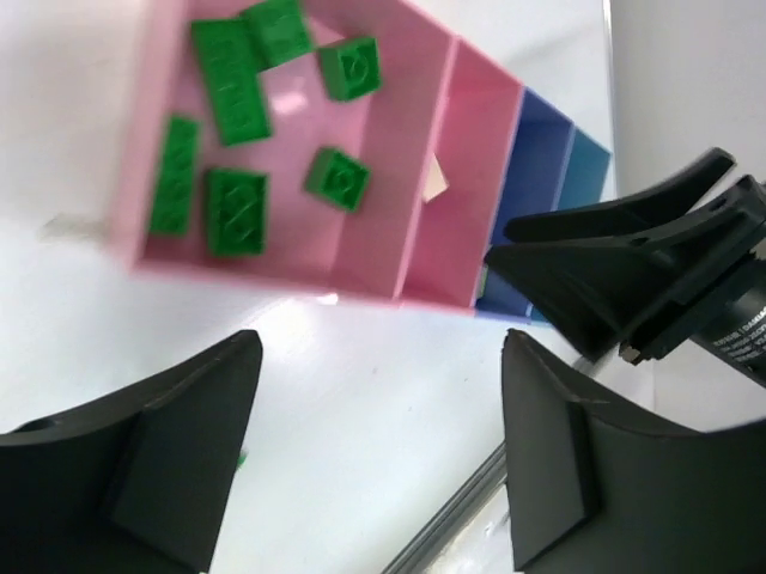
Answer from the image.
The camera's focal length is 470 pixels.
Input: Wider than 0.8 in? I mean the dark green lego located at (339, 178).
Output: yes
Input: which one is more distant the green brick located at (222, 41) or the dark green lego located at (339, 178)
Answer in a sentence.
Output: Of the green brick located at (222, 41) and the dark green lego located at (339, 178), the more remote from the camera is the dark green lego.
Input: Checking: how far is the dark green lego located at (339, 178) from the green brick located at (222, 41), in inches? Answer in a sentence.
Output: From the dark green lego located at (339, 178) to the green brick located at (222, 41) it is 3.9 in.
